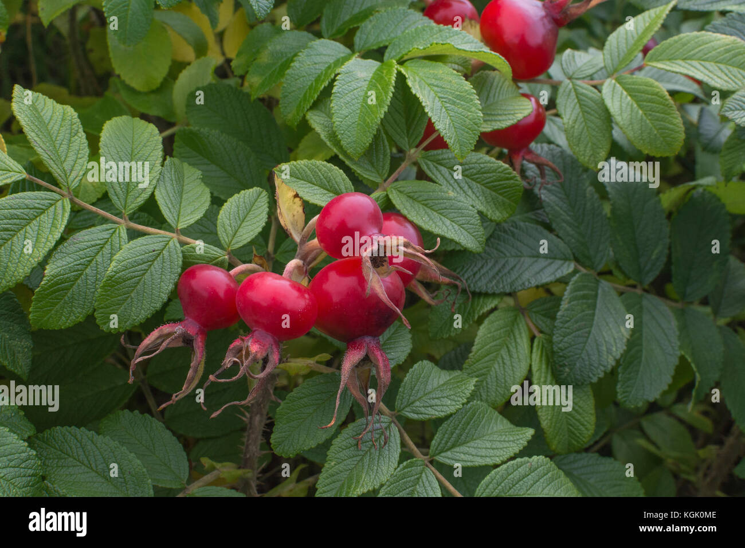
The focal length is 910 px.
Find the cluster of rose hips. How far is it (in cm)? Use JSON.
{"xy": [302, 306], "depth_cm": 21.2}
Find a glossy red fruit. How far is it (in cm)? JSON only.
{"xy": [353, 301], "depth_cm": 21.6}
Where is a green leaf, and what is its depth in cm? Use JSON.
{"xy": [513, 259], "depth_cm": 28.0}
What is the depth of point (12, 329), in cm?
23.8
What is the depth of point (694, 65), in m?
0.275
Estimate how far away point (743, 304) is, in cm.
31.6
